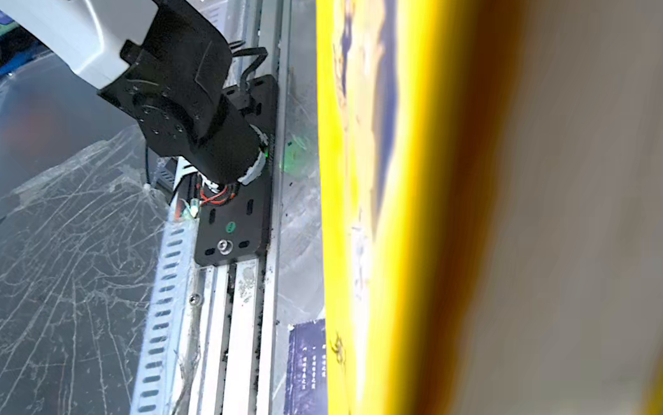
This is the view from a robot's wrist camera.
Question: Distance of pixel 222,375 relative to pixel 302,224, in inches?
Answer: 5.3 in

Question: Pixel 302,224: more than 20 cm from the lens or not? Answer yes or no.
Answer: yes

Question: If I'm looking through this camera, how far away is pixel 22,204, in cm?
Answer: 57.3 cm

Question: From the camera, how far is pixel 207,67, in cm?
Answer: 34.4 cm

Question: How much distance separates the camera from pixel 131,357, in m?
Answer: 0.395 m

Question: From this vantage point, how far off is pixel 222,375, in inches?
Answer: 13.9 in

